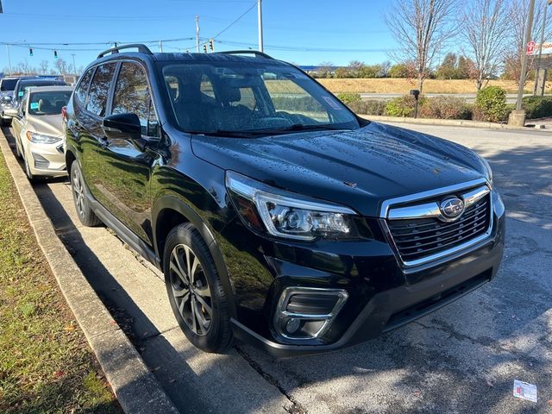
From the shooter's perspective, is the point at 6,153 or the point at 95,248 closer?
the point at 95,248

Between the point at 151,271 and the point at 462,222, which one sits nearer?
the point at 462,222

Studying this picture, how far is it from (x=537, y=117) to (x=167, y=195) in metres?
20.6

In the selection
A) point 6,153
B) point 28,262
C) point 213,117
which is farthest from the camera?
point 6,153

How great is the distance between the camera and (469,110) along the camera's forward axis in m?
18.9

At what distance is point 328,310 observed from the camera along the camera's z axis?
215cm

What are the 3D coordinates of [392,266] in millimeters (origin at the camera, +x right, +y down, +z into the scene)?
(565, 290, 2146)

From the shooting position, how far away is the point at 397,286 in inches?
85.0

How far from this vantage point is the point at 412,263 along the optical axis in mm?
2230

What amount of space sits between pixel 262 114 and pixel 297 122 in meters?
0.29

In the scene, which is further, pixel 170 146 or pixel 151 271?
pixel 151 271

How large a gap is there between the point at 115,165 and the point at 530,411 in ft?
10.9

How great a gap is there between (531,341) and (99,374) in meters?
2.75

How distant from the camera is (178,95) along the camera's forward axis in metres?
3.19

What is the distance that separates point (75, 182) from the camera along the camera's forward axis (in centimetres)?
541

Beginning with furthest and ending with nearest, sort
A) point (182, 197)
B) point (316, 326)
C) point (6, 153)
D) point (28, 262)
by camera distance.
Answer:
point (6, 153), point (28, 262), point (182, 197), point (316, 326)

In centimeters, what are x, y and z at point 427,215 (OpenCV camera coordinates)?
(78, 4, 229)

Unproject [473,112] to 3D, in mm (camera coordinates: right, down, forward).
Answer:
(8298, -3959, 18625)

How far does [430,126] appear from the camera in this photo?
56.5 feet

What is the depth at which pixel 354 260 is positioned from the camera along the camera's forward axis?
209 cm

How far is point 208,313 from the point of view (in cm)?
271

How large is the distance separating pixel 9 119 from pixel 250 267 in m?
19.7

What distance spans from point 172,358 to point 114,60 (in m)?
2.79
